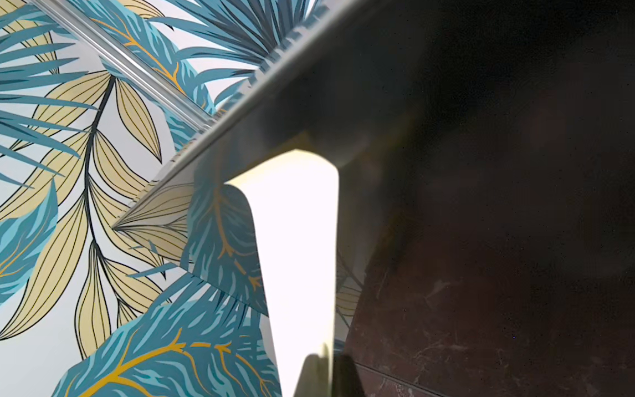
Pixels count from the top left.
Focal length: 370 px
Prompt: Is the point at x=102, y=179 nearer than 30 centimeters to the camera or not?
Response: No

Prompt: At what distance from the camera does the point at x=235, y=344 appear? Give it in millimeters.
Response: The camera sees the point at x=235, y=344 at a depth of 806 millimeters.

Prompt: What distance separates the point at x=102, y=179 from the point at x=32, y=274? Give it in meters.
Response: Measured in 3D, the distance from the point at x=102, y=179 to the point at x=32, y=274 is 0.179 meters.

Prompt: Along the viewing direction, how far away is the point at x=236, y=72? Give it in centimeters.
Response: The z-distance from the camera to the point at x=236, y=72 is 65.9 centimeters.

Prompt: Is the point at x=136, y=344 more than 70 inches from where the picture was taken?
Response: No

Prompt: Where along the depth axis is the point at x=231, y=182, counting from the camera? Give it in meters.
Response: The point at x=231, y=182 lies at roughly 0.129 meters from the camera.

